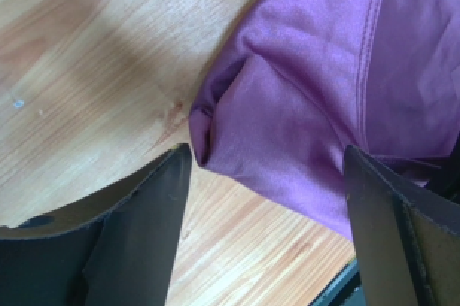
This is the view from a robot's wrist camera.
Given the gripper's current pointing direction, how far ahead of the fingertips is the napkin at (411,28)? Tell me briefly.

10.7 cm or so.

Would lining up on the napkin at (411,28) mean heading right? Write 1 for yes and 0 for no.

1

